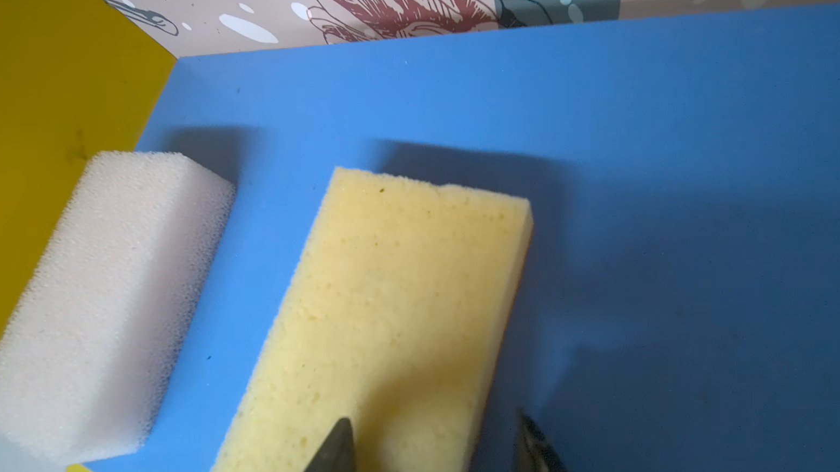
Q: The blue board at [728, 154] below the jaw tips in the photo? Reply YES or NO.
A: NO.
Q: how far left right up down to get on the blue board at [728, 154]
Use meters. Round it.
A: 0.09 meters right / 0.06 meters up.
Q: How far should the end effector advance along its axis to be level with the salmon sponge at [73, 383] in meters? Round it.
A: 0.03 meters.
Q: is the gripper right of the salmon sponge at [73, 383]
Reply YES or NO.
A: YES.
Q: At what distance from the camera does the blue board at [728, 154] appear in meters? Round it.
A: 0.11 meters.
